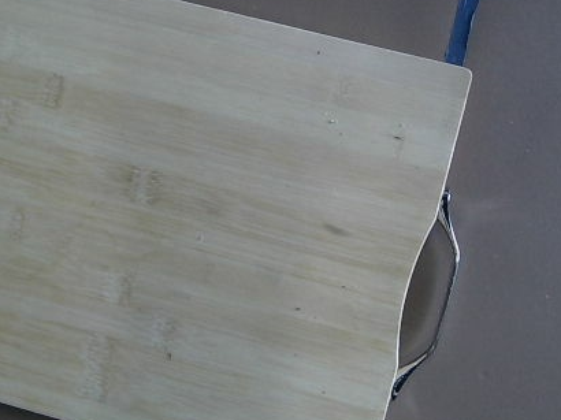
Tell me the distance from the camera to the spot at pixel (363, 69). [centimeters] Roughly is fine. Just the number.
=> 34
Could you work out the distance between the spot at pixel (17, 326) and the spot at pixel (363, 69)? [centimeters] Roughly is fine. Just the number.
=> 24
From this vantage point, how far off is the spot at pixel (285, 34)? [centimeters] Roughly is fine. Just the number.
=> 34
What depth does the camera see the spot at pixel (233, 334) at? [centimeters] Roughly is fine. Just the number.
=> 35
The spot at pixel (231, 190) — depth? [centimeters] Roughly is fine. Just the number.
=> 35
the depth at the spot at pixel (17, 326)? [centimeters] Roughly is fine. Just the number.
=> 37
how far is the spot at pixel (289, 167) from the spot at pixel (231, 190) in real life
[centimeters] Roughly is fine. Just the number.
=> 3
